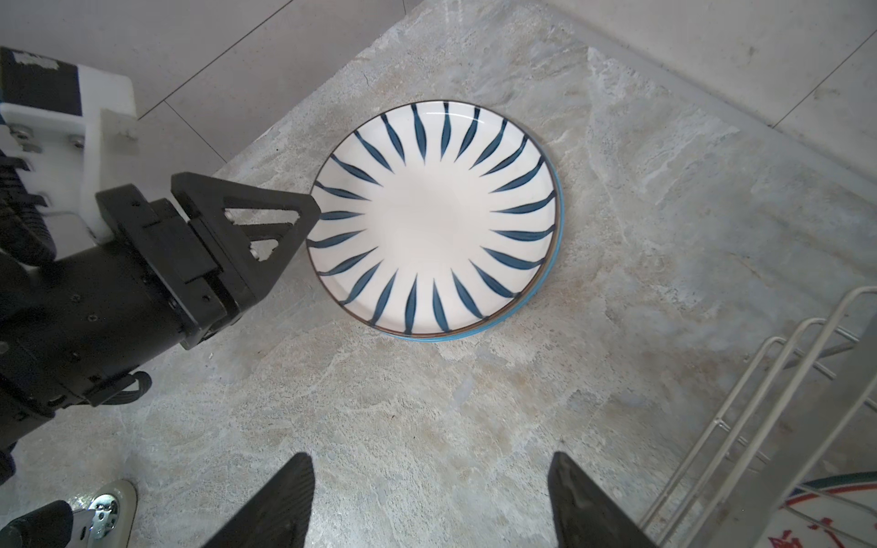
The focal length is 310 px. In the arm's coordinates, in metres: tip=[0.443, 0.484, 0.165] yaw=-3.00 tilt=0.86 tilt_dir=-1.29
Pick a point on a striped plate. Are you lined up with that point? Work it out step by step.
Striped plate: pixel (432, 218)
Where the gripper would land, going straight down: (448, 445)
Gap right in the image: about -0.006 m
Gap up in the image: about 0.163 m
Image right, in the arm's axes = (cos(yaw), sin(yaw)) = (cos(-3.00), sin(-3.00)) = (-0.990, -0.141)
Image up, in the arm's axes = (-sin(yaw), cos(yaw)) = (0.141, -0.990)
Move = gap right * image right + gap up * image up = -0.006 * (-0.990, -0.141) + 0.163 * (0.141, -0.990) = (0.029, -0.161) m
New position = tip + move = (0.443, 0.484) + (0.029, -0.161) = (0.472, 0.323) m
Distance to move = sqrt(0.029^2 + (-0.161)^2) = 0.164 m
Lined up (within 0.02 m)? 0.164 >= 0.02, so no
